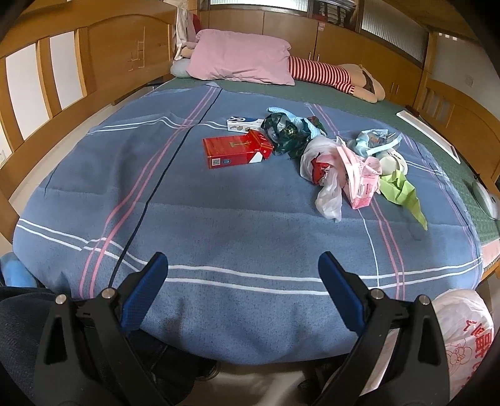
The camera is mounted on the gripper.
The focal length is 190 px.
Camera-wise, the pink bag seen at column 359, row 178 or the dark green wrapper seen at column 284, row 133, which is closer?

pink bag

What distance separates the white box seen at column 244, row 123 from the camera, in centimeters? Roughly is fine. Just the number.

35

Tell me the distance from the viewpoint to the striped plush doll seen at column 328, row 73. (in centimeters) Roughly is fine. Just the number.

82

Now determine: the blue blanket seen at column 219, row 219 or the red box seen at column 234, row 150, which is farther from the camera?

red box

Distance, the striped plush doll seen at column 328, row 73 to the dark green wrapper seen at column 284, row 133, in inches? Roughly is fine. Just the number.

35

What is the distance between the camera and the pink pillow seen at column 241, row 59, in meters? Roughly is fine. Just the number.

0.69

